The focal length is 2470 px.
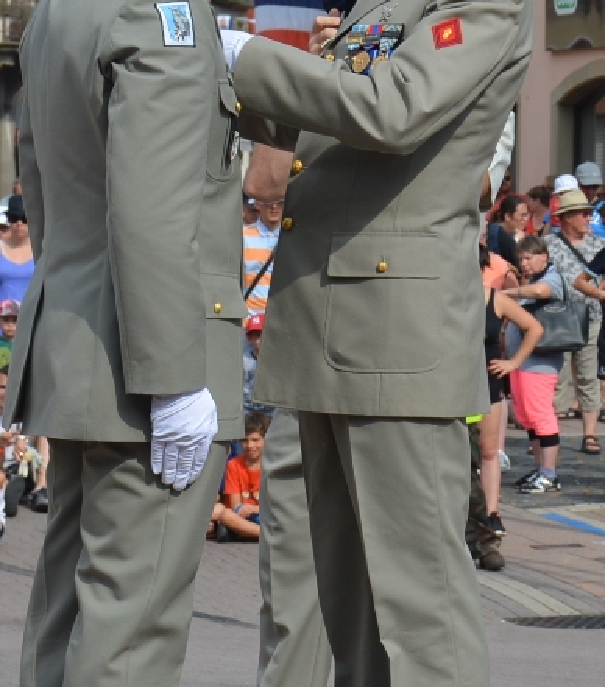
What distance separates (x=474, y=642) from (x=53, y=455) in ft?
2.69

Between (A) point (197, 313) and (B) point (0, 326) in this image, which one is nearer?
(A) point (197, 313)

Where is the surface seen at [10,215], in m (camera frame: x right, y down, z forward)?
(-1.95, -0.85, 16.42)

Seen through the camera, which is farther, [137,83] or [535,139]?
[535,139]

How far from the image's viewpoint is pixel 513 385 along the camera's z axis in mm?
16200

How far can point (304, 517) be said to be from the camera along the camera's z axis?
6.34 meters

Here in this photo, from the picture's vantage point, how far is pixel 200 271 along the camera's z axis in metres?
4.25

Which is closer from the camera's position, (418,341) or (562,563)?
(418,341)

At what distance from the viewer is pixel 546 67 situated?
28.8 meters

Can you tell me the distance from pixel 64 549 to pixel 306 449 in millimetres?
508

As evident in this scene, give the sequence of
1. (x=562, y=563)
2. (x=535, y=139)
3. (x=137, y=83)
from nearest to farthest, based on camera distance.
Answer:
(x=137, y=83)
(x=562, y=563)
(x=535, y=139)

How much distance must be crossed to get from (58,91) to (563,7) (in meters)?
24.3

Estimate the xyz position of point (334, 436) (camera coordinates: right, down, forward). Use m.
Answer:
(0.06, 0.17, 4.50)

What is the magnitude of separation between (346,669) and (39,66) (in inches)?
49.0

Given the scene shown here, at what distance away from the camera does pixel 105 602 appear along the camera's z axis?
422 centimetres

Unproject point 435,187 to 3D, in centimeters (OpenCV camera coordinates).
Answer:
(24, -28, 440)

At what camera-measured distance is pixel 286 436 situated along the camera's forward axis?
6.23 metres

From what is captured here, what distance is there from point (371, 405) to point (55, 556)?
0.62m

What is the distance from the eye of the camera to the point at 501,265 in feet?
47.3

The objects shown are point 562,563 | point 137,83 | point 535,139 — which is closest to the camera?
point 137,83

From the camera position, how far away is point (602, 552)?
13.9 metres

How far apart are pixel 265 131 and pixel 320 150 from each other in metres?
0.11

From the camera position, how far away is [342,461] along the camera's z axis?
4.49m
